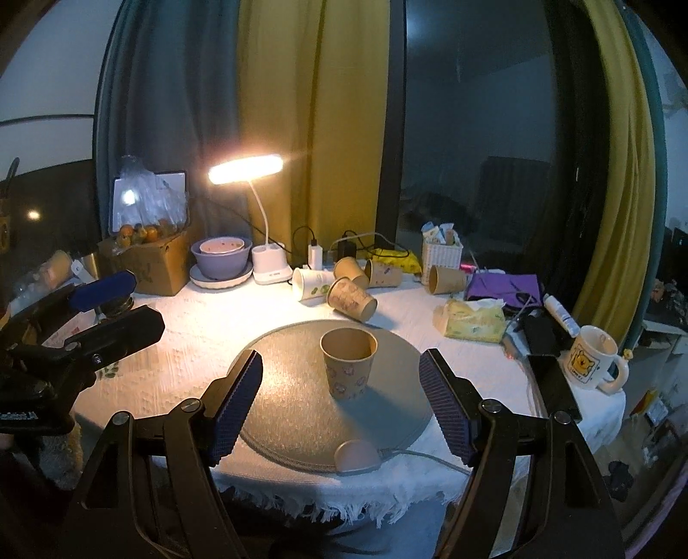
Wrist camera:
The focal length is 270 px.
front-most of the round mat seen at (275,387), the cup seen at (348,363)	the cup
depth gap the tabletop seen at (194,340) vs the surface at (278,479)	20.4 cm
closer one (the surface at (241,270), the surface at (506,299))	the surface at (506,299)
the surface at (423,233) z-depth	66.6 cm
the surface at (389,196) distance from lens	72.4 cm
